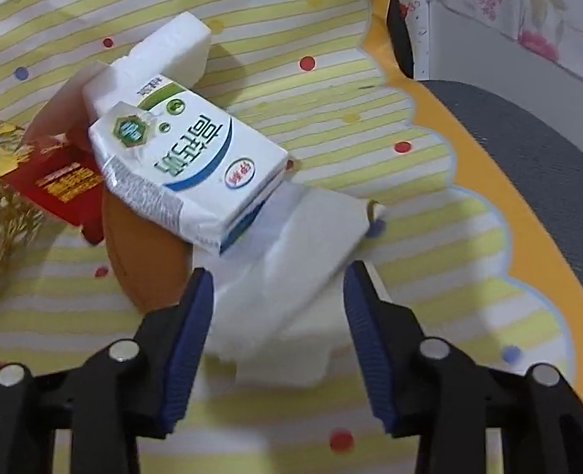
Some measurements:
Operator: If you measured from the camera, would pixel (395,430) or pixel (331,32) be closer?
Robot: pixel (395,430)
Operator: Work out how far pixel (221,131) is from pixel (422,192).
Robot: 123 millimeters
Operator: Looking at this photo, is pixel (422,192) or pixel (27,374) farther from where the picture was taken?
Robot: pixel (422,192)
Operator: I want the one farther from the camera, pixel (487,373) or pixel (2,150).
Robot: pixel (2,150)
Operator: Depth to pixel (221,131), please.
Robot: 218 millimeters
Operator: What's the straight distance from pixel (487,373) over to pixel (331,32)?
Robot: 325 millimeters
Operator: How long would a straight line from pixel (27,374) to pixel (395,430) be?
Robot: 79 millimeters
